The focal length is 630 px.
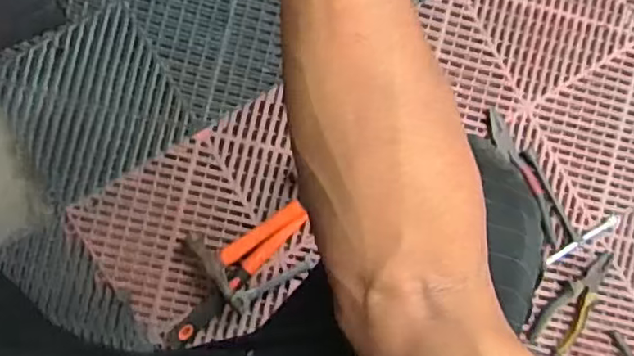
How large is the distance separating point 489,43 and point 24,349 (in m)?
0.66

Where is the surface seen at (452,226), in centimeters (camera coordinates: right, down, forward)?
(6.6, 2.3, 30.3)

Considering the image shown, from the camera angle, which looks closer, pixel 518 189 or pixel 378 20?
pixel 378 20

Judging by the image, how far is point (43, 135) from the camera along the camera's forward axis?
83.0 centimetres

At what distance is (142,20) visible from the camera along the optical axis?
0.83m

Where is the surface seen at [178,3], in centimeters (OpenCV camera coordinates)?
(-18.2, -23.0, 83.5)

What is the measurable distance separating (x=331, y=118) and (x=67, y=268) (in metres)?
0.65

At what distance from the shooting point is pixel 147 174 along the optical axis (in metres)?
0.83

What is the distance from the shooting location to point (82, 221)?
0.83 metres

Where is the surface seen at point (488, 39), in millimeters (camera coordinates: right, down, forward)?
(237, -191, 857)

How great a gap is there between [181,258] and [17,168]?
242 millimetres

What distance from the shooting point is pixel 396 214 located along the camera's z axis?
0.30 meters

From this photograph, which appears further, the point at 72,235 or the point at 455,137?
the point at 72,235

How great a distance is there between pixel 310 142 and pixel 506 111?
620mm

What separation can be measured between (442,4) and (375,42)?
0.61 m

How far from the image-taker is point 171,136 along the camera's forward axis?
833mm

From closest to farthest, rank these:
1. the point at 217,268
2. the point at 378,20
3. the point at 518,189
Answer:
1. the point at 378,20
2. the point at 518,189
3. the point at 217,268

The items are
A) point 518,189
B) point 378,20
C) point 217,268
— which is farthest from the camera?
point 217,268

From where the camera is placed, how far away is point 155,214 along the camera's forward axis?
0.84 meters

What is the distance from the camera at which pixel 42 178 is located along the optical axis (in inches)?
32.78

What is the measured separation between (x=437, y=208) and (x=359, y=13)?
0.323 ft

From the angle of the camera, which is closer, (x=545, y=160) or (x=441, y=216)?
(x=441, y=216)

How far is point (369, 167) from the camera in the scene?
299 millimetres
